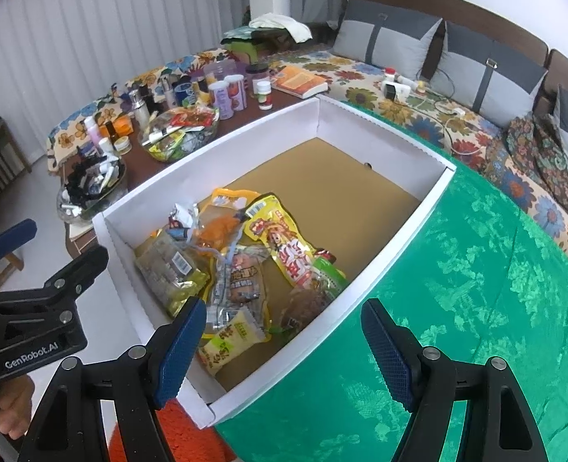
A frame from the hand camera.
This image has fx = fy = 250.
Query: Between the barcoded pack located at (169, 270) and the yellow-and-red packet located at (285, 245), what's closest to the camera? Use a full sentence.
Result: In the depth comparison of the barcoded pack located at (169, 270) and the yellow-and-red packet located at (285, 245), the closer one is the barcoded pack.
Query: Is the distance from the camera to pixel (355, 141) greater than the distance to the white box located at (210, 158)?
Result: yes
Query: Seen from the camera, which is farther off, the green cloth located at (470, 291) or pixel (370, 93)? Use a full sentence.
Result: Of the green cloth located at (470, 291) and pixel (370, 93), the more distant from the viewpoint is pixel (370, 93).
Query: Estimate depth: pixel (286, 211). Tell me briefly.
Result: Pixel (286, 211) sits 38.9 cm from the camera.
